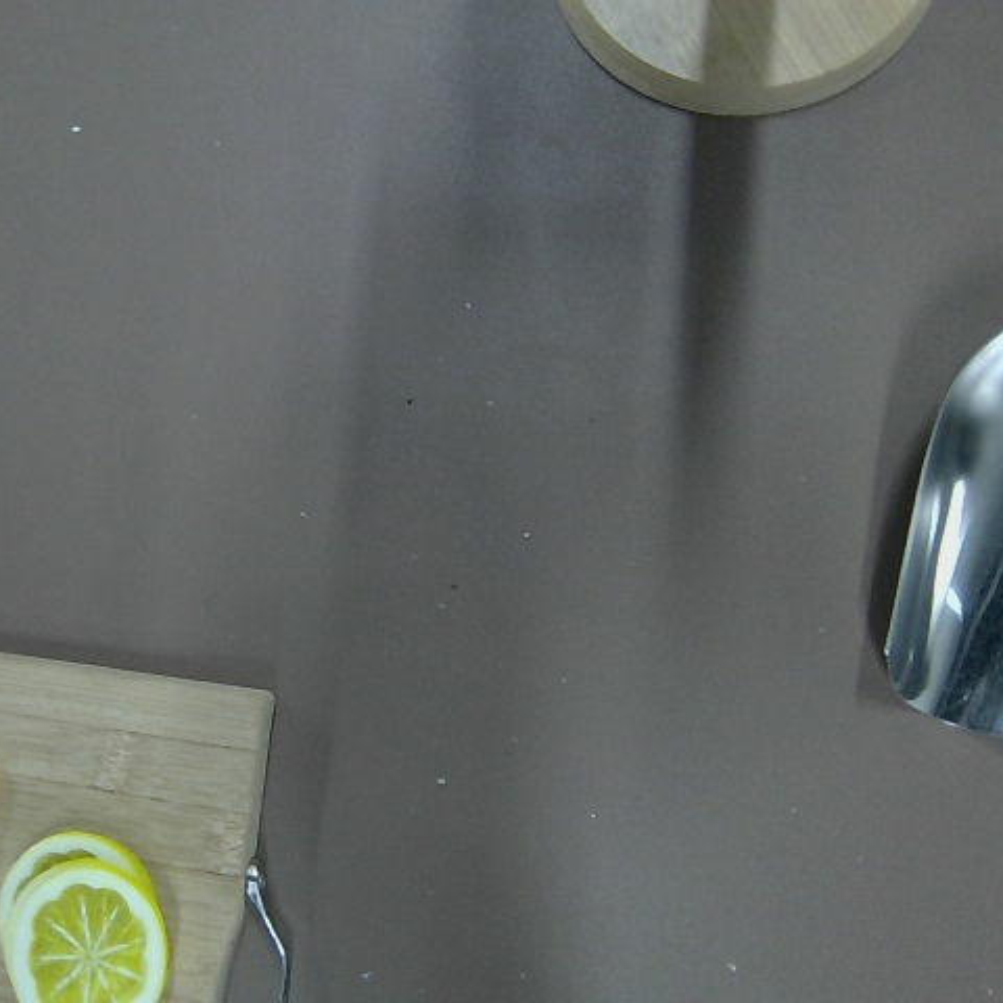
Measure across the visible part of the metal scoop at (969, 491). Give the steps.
Real size ~ 12.3 cm
Edge pixels: (969, 362), (969, 728)
Size in the image = 728 - 362 = 366 px
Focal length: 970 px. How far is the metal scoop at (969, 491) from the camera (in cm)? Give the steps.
Depth = focal length * real size / size in the image = 970 * 12.3 / 366 = 32.6 cm
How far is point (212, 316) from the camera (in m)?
0.390
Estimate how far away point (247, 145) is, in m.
0.397
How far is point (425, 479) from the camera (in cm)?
37.2
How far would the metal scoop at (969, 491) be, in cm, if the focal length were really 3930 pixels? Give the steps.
Depth = focal length * real size / size in the image = 3930 * 12.3 / 366 = 132.1 cm
